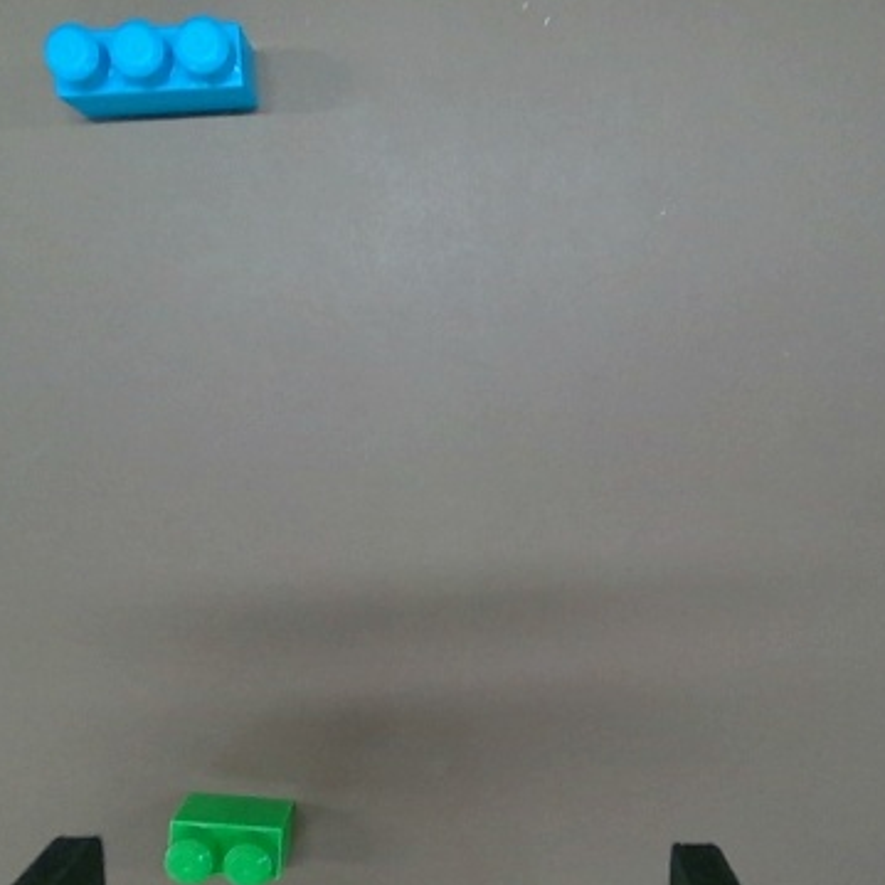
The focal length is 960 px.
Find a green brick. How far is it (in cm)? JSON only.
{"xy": [223, 834], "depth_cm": 52.6}
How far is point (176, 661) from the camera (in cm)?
55.2
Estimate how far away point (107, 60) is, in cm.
46.6
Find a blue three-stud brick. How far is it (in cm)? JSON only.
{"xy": [139, 70], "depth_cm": 46.1}
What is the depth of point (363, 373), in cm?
53.1
